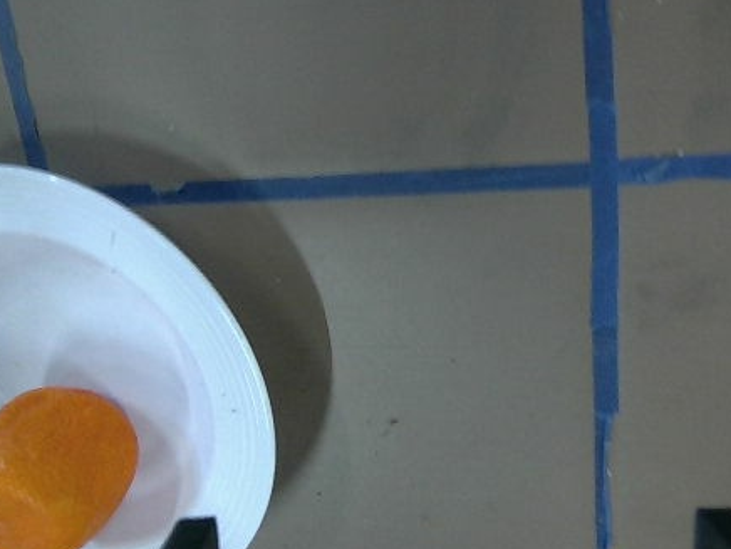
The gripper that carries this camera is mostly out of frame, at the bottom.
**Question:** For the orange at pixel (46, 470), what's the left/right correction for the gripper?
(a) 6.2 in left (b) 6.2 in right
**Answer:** a

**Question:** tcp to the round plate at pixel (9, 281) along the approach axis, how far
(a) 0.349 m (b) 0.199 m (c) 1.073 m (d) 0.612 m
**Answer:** b

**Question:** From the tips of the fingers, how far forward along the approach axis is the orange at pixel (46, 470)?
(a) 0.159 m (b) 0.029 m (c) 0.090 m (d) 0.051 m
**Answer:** a

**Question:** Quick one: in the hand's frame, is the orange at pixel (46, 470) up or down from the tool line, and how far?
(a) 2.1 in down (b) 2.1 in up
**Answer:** a

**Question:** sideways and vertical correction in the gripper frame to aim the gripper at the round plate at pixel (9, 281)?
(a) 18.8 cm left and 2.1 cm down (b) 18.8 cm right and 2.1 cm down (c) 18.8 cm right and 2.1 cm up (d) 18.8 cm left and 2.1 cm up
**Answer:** d

